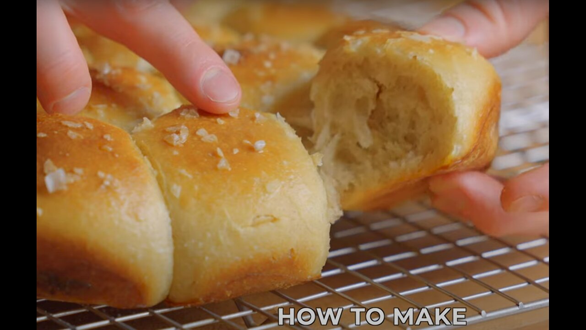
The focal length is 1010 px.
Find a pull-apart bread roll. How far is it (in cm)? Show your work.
Location: (236, 202)
Edges: (184, 107), (284, 286)
Apparent span = √((284 − 184)² + (286 − 107)²) = 205 px
Actual span ≈ 6.5 cm
Distance from the camera = focal length × actual span ÷ apparent span = 1010 × 6.5 ÷ 205 = 32.0 cm
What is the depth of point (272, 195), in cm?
31.8
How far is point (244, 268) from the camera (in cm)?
31.9
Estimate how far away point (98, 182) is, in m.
0.305
